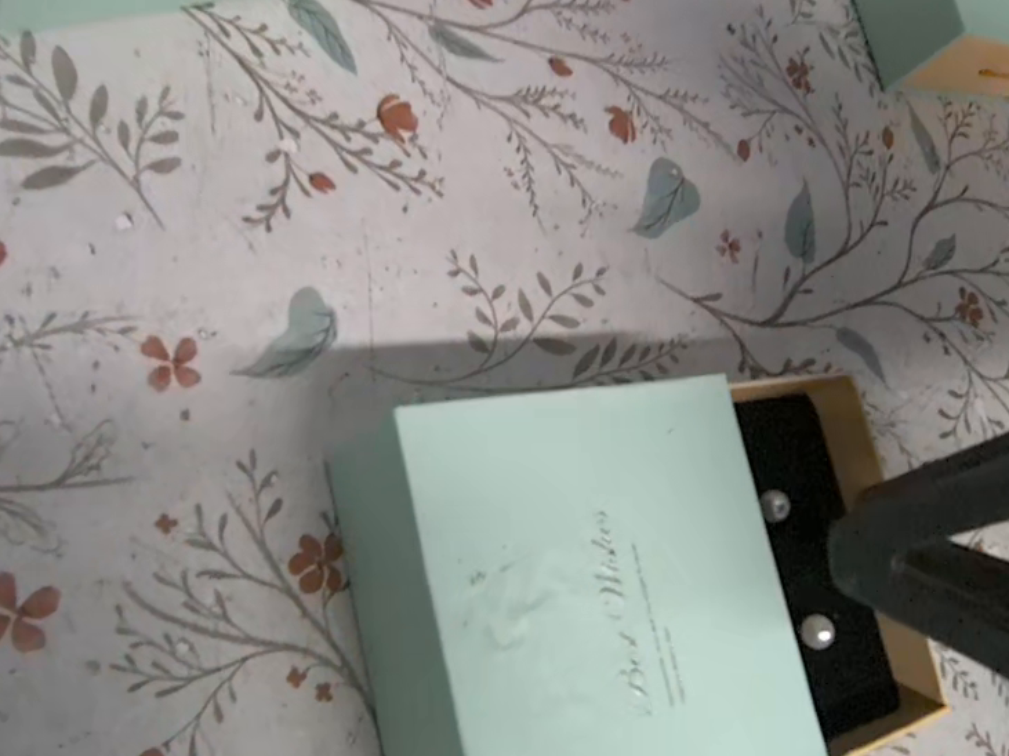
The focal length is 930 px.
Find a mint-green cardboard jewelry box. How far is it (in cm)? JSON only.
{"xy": [566, 593], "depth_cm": 18.5}
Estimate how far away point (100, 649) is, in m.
0.174
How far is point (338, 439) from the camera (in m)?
0.209
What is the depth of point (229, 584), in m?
0.189
